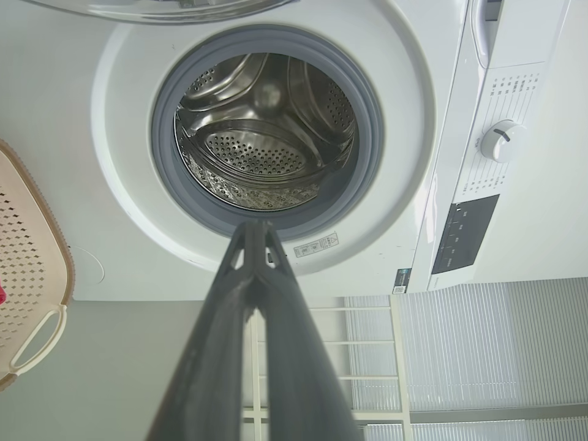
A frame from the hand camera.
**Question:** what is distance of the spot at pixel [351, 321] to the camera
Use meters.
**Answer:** The camera is 2.129 m from the spot at pixel [351, 321].

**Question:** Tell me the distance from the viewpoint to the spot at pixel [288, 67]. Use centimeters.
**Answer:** Approximately 72.7 cm.

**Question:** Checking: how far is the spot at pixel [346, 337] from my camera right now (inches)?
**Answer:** Its depth is about 83.6 in.

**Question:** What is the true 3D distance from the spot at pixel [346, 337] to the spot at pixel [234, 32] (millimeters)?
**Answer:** 2086 mm or so.

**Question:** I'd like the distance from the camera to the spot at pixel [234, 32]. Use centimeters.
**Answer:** Somewhere near 36.6 cm.

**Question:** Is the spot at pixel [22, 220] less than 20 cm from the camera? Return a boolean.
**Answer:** False

